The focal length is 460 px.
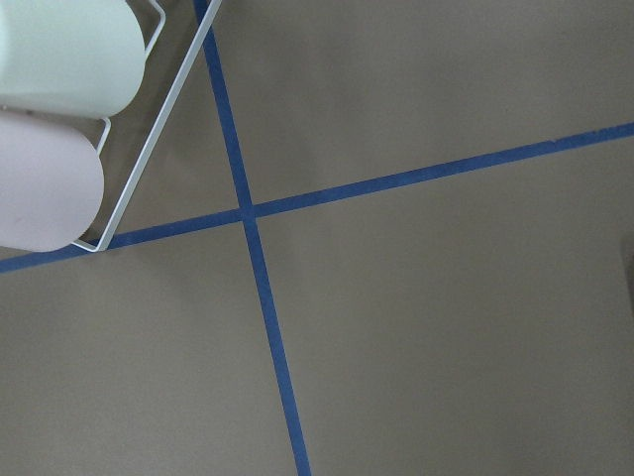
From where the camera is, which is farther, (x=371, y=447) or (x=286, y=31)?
(x=371, y=447)

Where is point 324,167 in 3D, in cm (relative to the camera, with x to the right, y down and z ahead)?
(0.5, -5.2, 32.6)

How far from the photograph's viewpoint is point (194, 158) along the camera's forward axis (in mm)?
322

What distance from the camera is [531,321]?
0.34 metres

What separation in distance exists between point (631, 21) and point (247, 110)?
0.932 ft

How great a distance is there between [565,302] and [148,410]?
31.4 cm

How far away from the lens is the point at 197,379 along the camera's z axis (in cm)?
33.2

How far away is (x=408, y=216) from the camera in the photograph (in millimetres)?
331

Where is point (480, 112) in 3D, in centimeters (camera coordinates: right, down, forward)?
(11.7, -9.1, 32.9)

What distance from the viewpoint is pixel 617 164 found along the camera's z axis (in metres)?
0.34

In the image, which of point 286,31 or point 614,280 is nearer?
point 286,31

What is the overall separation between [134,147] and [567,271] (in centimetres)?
32.3

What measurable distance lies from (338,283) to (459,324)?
0.309 ft

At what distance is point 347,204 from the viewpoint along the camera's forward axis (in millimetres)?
329

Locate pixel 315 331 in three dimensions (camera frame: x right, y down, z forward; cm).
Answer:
(-0.1, 6.6, 33.3)

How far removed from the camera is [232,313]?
330mm

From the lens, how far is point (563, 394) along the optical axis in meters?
0.34

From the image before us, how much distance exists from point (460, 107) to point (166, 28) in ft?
0.69

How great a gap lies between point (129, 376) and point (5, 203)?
0.543ft

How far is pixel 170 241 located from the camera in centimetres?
32.5
